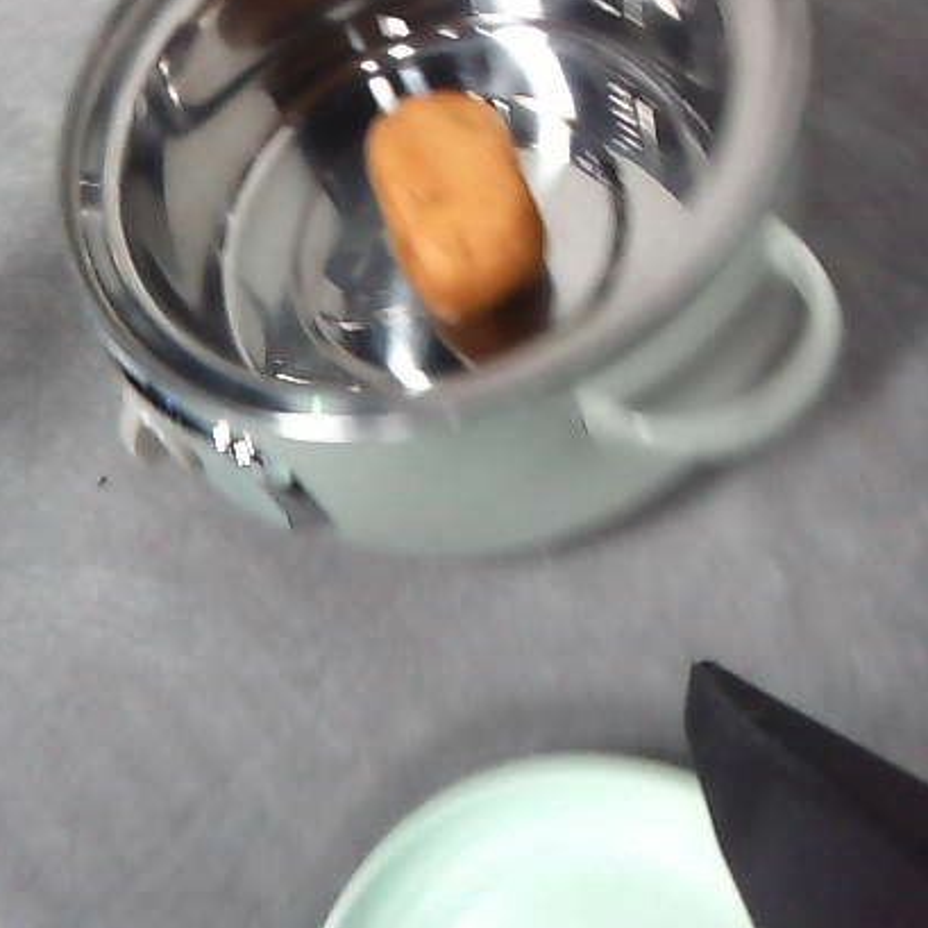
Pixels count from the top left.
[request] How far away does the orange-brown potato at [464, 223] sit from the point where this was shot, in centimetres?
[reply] 33.8 centimetres
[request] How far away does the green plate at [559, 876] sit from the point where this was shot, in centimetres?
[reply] 33.8 centimetres
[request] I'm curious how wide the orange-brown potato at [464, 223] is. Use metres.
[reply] 0.049 metres
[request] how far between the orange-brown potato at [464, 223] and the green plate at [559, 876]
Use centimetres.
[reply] 21.7 centimetres
